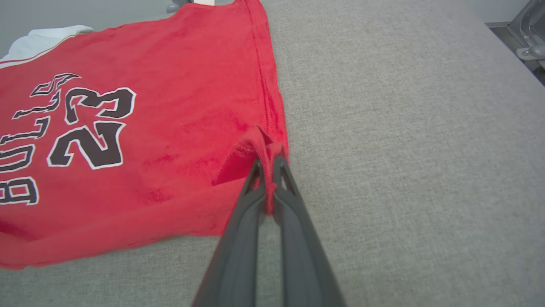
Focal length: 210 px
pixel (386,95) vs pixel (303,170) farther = pixel (386,95)
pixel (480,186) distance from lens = 0.142 meters
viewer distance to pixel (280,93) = 0.189 meters
